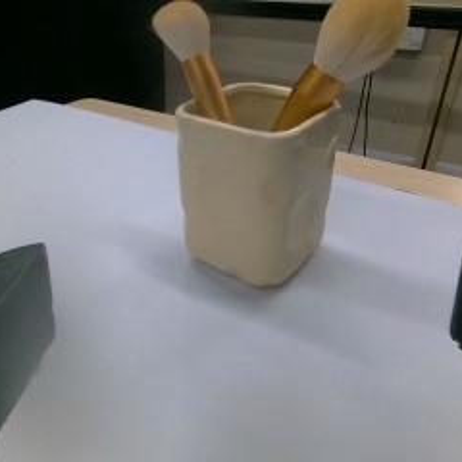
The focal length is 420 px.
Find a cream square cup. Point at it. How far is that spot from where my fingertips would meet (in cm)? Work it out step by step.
Where the fingertips would meet: at (246, 254), depth ≈ 11.2 cm
Cream square cup: at (255, 172), depth ≈ 22.4 cm
Ahead = object depth - fingertip depth = 22.4 - 11.2 = 11.2 cm
Right of the fingertips ≈ 1.4 cm
Down from the fingertips ≈ -3.7 cm
Total distance = √(ahead² + right² + down²) = √(11.2² + 1.4² + (-3.7)²) = 11.9 cm
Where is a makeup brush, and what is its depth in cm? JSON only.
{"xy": [362, 31], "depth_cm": 21.3}
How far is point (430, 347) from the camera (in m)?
0.23
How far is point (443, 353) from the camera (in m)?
0.23
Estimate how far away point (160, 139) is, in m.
0.49
